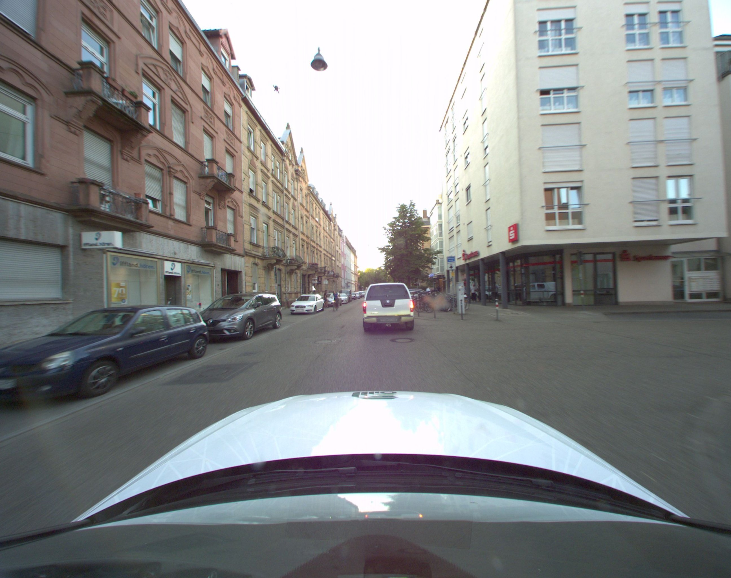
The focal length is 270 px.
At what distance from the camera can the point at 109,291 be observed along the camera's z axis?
9.45m

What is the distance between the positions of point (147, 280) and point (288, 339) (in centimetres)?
726

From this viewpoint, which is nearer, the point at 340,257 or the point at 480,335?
the point at 480,335

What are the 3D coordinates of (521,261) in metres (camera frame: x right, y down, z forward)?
(9.23, -1.58, 16.70)

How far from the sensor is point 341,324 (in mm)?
12719

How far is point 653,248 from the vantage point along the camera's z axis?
49.6 ft

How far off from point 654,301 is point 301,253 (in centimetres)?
3048

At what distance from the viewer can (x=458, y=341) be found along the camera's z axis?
300 inches

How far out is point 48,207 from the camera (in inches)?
305

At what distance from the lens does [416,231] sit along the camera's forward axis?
35.0m

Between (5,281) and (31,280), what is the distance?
1.75 ft

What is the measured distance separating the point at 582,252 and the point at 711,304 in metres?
8.66

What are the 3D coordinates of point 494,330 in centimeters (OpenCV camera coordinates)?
(438, 148, 966)

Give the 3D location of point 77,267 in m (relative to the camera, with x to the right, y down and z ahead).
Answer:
(-9.13, -0.62, 8.53)

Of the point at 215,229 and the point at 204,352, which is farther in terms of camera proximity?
the point at 215,229

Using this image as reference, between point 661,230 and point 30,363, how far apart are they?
824 inches

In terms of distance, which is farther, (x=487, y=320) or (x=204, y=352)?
(x=487, y=320)

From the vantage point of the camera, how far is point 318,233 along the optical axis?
4333cm

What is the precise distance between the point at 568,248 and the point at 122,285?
21148 mm

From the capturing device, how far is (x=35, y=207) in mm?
7465

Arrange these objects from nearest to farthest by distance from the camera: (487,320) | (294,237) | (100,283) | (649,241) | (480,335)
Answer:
(480,335), (100,283), (487,320), (649,241), (294,237)

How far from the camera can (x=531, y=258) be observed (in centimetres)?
1655

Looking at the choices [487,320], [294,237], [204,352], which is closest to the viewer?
[204,352]
